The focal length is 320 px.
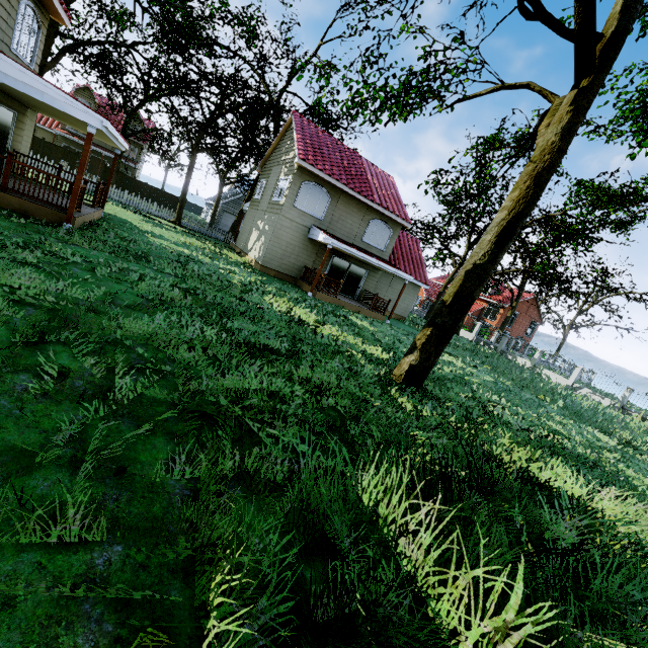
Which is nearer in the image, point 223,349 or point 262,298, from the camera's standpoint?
point 223,349

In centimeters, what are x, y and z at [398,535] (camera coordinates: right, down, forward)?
(66, 187, 286)

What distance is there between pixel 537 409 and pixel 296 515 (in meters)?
13.1

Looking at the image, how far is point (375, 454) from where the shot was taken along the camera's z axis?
430 cm

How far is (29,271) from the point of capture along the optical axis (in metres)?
5.08

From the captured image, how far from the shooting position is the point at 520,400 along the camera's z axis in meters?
12.8

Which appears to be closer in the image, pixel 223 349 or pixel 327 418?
pixel 327 418

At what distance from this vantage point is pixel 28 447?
2363 millimetres

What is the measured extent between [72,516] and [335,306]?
1512 centimetres

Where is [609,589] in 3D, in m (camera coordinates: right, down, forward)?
(2.82, 2.63, 3.21)

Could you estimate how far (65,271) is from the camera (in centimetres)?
591

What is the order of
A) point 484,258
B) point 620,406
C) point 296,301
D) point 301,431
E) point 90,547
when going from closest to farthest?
point 90,547
point 301,431
point 484,258
point 296,301
point 620,406

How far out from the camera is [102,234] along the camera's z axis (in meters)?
9.77

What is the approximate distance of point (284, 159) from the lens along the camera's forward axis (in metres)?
20.0

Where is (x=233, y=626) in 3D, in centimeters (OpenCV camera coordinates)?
(-49, 162, 174)

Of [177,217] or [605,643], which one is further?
[177,217]

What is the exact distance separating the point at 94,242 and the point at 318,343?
6408 mm

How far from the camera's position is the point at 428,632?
6.77 feet

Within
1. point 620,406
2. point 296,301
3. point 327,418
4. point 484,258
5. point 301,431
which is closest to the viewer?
point 301,431

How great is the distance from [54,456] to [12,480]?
24 centimetres

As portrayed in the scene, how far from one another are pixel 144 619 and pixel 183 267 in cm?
996

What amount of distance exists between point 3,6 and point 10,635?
47.4 ft

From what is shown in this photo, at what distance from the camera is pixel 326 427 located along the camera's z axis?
4148mm
